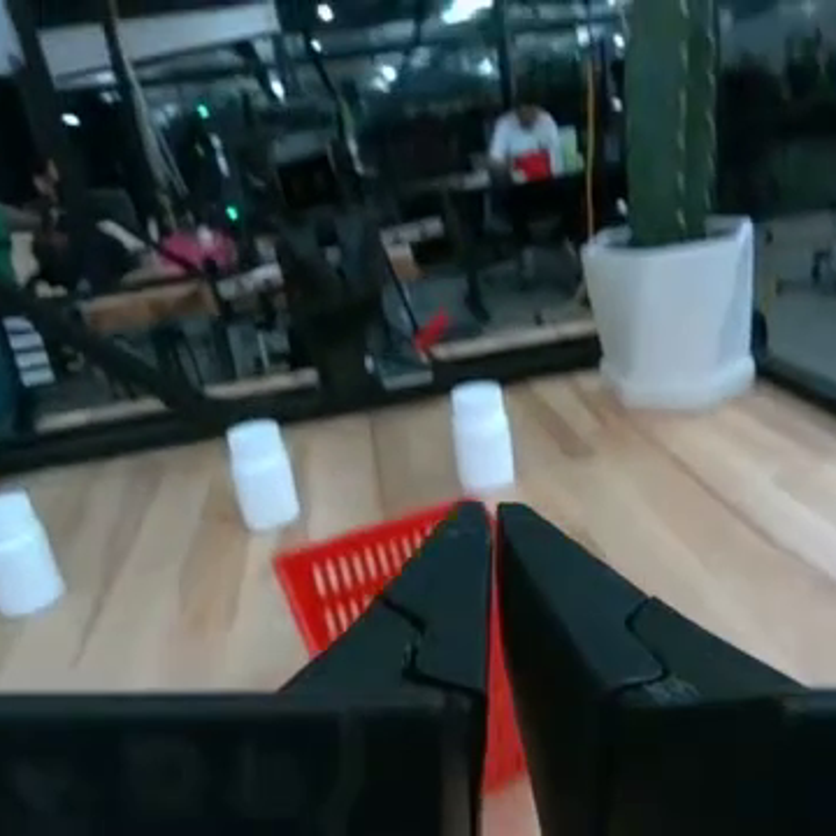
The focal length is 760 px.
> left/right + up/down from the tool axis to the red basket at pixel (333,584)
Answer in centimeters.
6.3 cm to the left and 16.2 cm down, roughly.
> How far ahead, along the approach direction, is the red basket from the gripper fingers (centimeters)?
Roughly 23.6 cm.
